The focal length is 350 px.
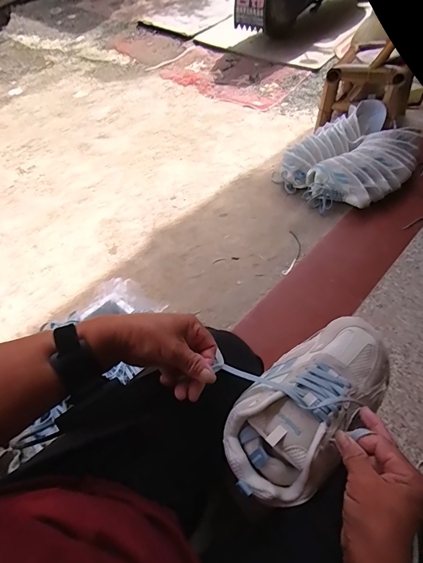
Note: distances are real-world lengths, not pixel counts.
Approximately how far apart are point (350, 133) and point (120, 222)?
34.86 inches

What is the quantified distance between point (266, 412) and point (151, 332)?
158 millimetres

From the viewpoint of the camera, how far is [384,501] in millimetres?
275

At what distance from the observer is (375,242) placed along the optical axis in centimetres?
108.7

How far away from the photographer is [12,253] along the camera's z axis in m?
1.240

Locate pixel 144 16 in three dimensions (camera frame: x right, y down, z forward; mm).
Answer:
(-411, -1637, 2131)

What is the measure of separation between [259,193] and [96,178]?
693 millimetres

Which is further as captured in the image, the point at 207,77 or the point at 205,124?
the point at 207,77

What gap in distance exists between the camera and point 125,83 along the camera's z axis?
1866 millimetres

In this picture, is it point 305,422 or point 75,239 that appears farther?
point 75,239

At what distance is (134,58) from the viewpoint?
6.592 ft

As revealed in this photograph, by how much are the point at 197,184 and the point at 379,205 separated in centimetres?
66.5

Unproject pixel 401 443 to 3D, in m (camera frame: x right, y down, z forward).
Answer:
(0.429, 0.365, 0.779)

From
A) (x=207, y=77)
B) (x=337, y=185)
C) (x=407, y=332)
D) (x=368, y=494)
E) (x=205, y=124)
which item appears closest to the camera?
(x=368, y=494)

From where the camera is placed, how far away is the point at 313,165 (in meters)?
1.207

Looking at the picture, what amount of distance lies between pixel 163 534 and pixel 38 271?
104.2 centimetres

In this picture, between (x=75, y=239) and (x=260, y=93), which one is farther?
(x=260, y=93)

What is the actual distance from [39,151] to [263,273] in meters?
1.259

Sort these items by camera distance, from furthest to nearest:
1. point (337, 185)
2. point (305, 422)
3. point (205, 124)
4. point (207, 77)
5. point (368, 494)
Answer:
point (207, 77) > point (205, 124) > point (337, 185) > point (305, 422) > point (368, 494)

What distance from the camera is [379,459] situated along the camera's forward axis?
0.308 metres

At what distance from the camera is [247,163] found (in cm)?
141.6

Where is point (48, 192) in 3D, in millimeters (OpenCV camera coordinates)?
(-675, -368, 1431)

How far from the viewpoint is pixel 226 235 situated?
3.868ft
